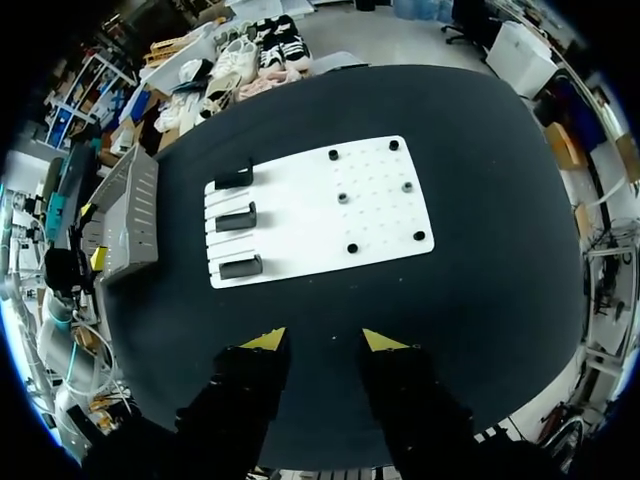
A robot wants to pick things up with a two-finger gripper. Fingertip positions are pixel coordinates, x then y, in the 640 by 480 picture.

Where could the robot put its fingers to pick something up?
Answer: [[244, 252], [249, 284]]

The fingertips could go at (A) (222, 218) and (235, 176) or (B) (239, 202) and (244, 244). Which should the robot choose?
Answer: B

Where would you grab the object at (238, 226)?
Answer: [[241, 207], [245, 238]]

